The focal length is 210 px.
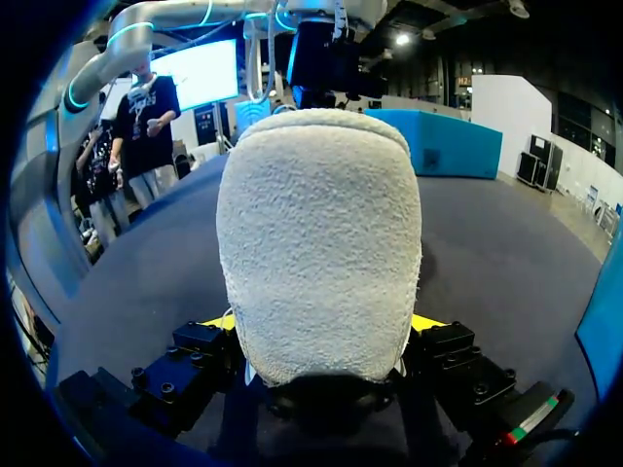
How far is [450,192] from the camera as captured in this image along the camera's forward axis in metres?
0.320

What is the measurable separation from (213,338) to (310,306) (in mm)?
43

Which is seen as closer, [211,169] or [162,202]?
[162,202]

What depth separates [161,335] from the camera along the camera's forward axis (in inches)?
4.48

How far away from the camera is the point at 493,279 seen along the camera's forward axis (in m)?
0.147

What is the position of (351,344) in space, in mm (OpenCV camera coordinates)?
(8, 33, 58)

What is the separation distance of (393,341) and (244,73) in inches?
252.78

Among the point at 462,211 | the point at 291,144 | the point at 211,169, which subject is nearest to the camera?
the point at 291,144

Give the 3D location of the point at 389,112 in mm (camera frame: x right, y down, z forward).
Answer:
(166, -327, 436)

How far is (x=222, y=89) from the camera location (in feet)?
4.272

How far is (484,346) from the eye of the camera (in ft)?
0.320

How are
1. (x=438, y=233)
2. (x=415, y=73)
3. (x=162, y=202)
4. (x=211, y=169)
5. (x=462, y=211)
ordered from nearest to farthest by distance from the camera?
1. (x=438, y=233)
2. (x=462, y=211)
3. (x=162, y=202)
4. (x=211, y=169)
5. (x=415, y=73)

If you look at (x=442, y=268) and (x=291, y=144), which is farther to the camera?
(x=442, y=268)

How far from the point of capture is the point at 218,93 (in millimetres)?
1307

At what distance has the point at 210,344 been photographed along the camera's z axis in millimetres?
61

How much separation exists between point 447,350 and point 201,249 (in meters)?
0.246

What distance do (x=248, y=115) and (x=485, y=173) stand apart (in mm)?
3218

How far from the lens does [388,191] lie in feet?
0.186

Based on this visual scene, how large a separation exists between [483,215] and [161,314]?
42.5 cm

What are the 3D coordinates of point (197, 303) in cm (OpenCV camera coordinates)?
(-11.0, 5.5, 14.6)

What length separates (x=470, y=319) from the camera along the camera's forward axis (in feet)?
0.391

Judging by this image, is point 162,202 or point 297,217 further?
point 162,202

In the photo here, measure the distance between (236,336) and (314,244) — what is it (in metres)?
0.061
